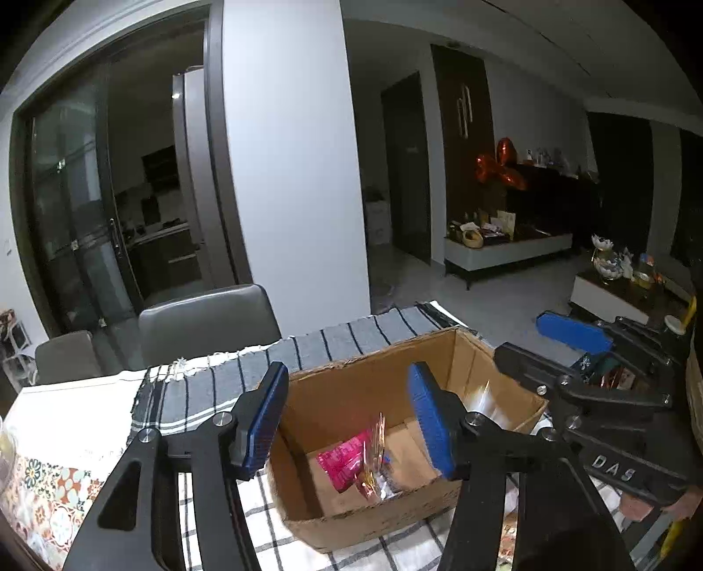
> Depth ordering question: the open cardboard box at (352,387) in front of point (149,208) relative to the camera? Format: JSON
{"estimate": true}
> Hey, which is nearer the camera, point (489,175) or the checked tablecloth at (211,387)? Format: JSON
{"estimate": "checked tablecloth at (211,387)"}
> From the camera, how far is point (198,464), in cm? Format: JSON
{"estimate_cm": 5.9}
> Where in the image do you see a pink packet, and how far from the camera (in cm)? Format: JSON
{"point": [345, 461], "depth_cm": 27.9}
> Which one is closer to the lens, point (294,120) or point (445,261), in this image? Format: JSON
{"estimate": "point (294,120)"}
